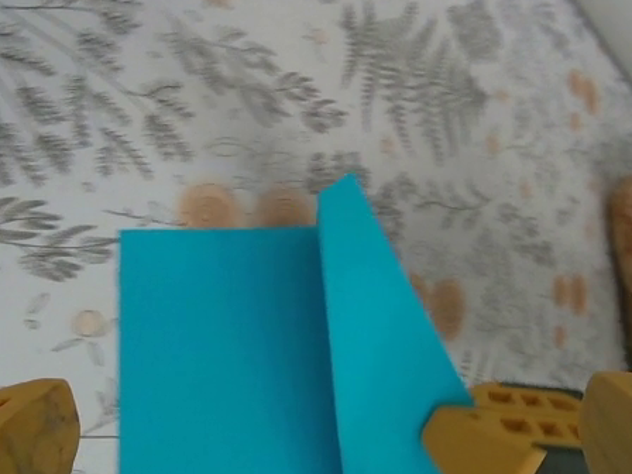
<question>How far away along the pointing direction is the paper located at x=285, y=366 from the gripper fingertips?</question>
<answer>roughly 0.108 meters</answer>
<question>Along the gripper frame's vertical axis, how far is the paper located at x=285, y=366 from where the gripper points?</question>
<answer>down by 0.090 meters</answer>
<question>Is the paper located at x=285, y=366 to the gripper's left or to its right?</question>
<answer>left</answer>
